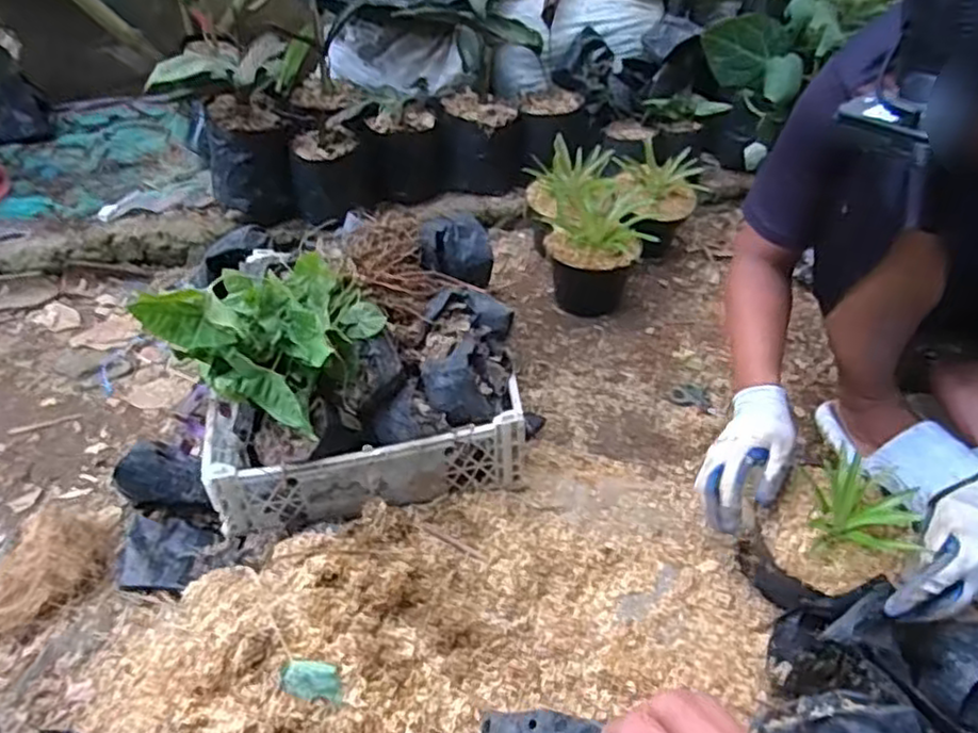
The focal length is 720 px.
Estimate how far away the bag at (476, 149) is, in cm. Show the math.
Opposite edges: (475, 92), (475, 194)
Physical size ≈ 21.6 cm
Size in pixels = 194 − 92 = 102 px
Distance from the camera = focal length × physical size / size in pixels = 720 × 21.6 / 102 = 152.5 cm
